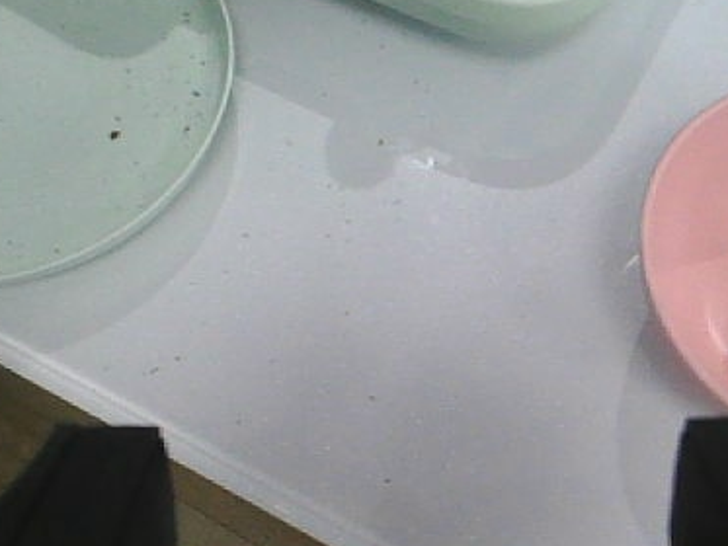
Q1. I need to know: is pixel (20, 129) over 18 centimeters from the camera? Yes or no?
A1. Yes

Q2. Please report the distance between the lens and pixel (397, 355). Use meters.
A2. Approx. 0.353 meters

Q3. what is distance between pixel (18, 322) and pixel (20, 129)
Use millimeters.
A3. Approx. 83 millimeters

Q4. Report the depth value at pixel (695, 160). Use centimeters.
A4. Approx. 32.0 centimeters

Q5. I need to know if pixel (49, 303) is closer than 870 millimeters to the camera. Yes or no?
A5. Yes

